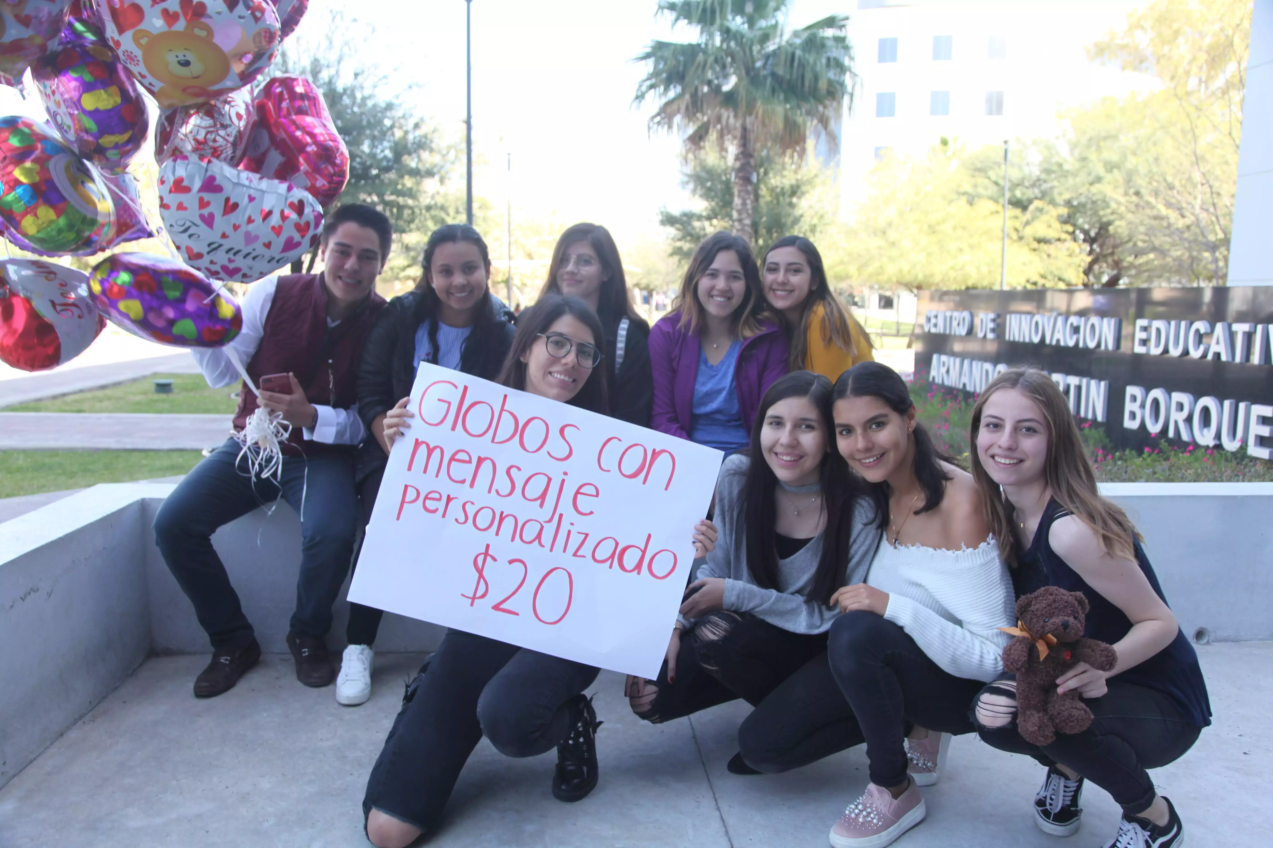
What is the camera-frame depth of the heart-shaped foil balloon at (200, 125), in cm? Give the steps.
Edge pixels: (157, 125), (253, 125)
True span across the view ≈ 29.6 cm
Span in pixels = 253 - 157 = 96 px
Focal length ≈ 910 px
Distance from the camera = focal length * true span / span in pixels = 910 * 29.6 / 96 = 280.6 cm
